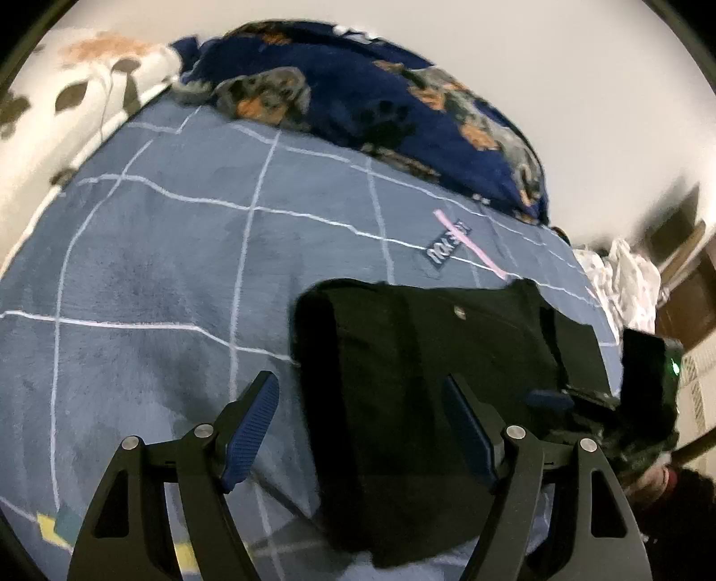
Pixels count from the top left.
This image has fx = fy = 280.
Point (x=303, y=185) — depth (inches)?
9.7 inches.
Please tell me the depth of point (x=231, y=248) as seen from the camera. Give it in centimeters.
17.4 centimeters.
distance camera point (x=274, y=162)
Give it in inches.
9.7 inches.
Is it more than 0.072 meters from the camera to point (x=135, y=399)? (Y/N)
Y.
